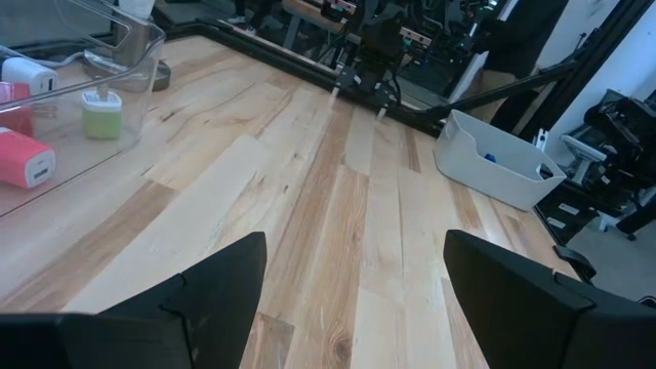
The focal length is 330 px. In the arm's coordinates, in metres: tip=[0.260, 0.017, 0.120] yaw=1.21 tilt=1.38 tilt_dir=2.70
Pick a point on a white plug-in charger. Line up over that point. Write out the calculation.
White plug-in charger: at (26, 72)
Where the gripper would land: below the picture
Offset right in the picture ≈ -0.277 m
Offset up in the picture ≈ 0.235 m
Picture right, in the arm's axes = (cos(yaw), sin(yaw)) = (cos(1.21), sin(1.21)) = (0.353, 0.936)
Picture up, in the arm's axes = (-sin(yaw), cos(yaw)) = (-0.936, 0.353)
Move = offset right × picture right + offset up × picture up = -0.277 × (0.353, 0.936) + 0.235 × (-0.936, 0.353) = (-0.318, -0.176) m
Target = tip + move = (0.260, 0.017) + (-0.318, -0.176) = (-0.058, -0.159) m
Distance to move = √((-0.318)² + (-0.176)²) = 0.363 m
Lined up before the move (within 0.02 m)? 0.363 ≥ 0.02, so no
